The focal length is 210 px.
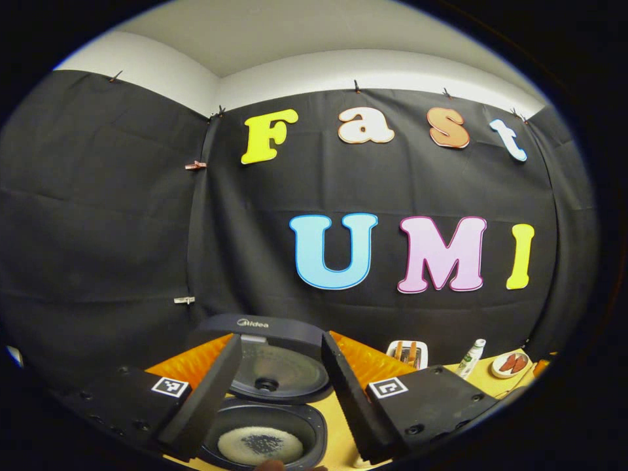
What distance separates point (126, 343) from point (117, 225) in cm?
54.9

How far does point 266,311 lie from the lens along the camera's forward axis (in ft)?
2.592

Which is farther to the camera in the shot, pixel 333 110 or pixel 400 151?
pixel 333 110

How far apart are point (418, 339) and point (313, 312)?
446 mm

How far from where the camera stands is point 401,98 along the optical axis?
2.350 feet

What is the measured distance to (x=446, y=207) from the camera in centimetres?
65.7

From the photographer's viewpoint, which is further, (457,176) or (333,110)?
(333,110)

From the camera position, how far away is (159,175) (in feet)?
2.311

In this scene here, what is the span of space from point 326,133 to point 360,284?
2.300 ft

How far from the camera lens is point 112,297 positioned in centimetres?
46.7

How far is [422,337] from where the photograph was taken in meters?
0.638

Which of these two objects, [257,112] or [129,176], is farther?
[257,112]

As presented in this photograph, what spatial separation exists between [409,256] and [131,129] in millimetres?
1263

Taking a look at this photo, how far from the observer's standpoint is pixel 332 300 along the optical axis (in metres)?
0.748

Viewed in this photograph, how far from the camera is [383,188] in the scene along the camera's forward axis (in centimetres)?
73.3

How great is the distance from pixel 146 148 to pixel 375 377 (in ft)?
3.465

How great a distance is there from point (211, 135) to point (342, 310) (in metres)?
1.182

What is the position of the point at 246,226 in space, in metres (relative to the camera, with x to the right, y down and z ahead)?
(-0.282, -0.046, 0.851)

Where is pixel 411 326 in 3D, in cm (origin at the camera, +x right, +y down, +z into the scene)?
(38.0, 37.8, 66.2)

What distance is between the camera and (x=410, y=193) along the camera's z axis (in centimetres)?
70.3

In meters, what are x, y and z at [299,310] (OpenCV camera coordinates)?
(-0.048, 0.332, 0.769)
